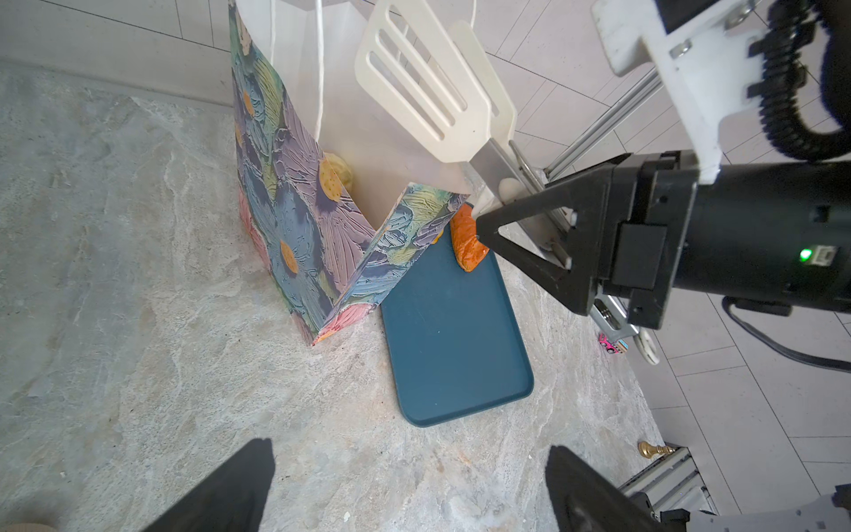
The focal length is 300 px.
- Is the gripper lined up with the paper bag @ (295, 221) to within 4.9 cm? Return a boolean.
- False
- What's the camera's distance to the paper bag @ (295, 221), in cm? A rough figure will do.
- That's 27 cm.
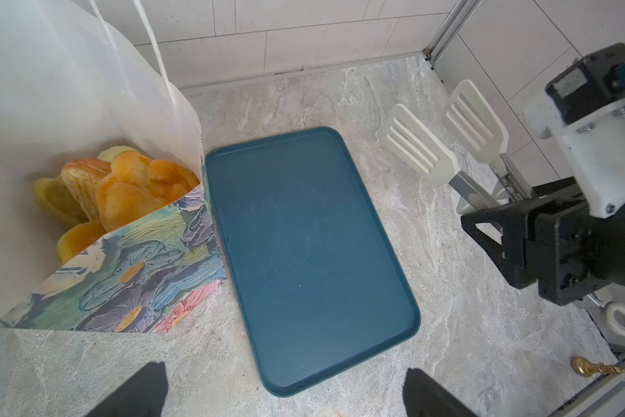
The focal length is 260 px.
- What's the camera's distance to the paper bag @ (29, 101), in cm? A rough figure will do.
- That's 23 cm.
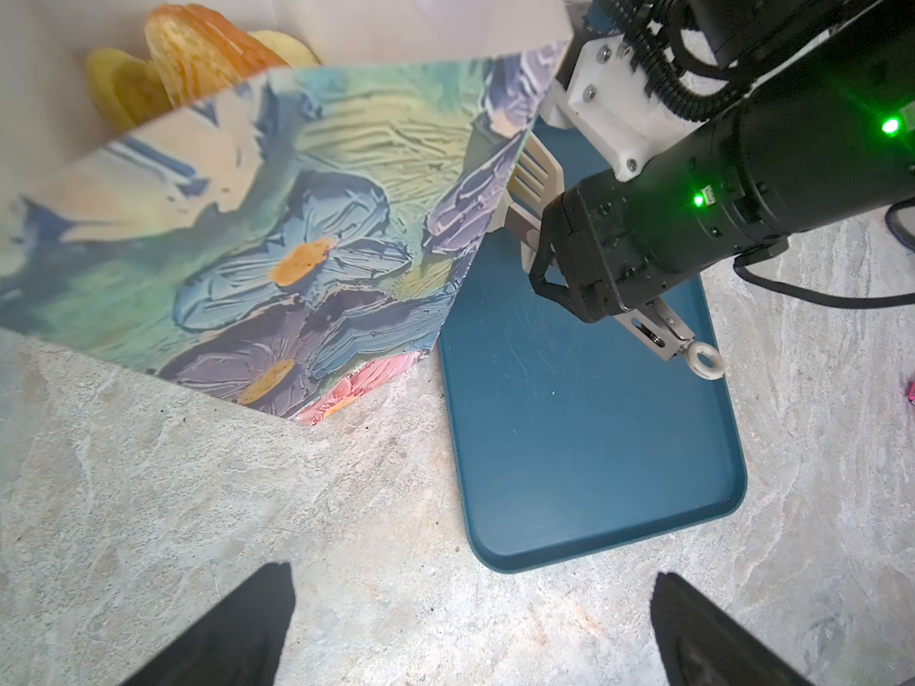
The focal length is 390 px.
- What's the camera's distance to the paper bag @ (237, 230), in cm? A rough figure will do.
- That's 8 cm.
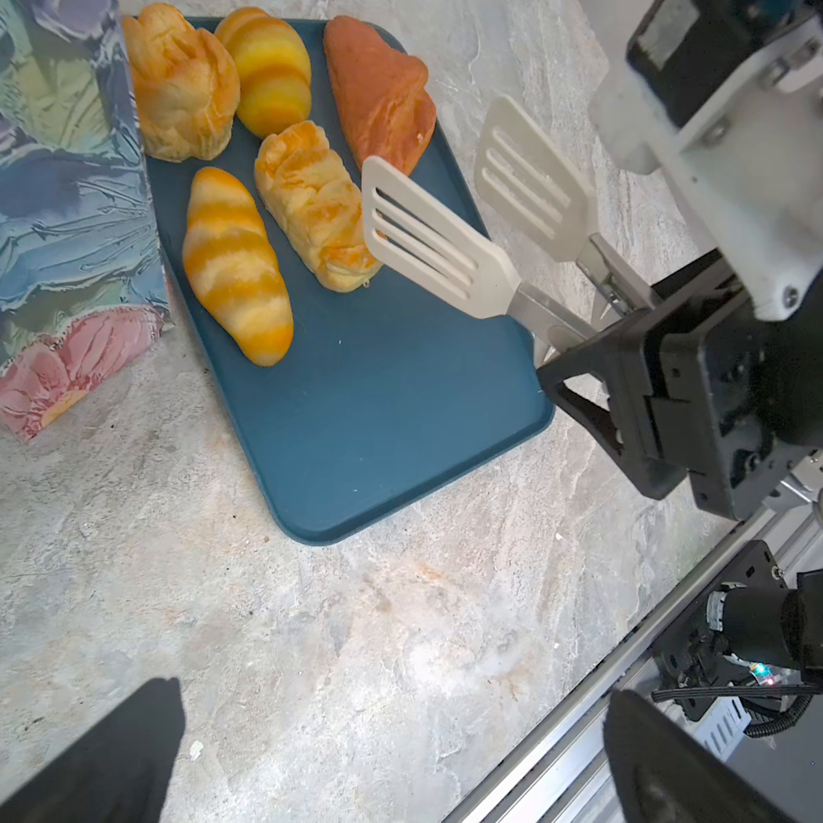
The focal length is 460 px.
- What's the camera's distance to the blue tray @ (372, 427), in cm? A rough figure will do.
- That's 35 cm.
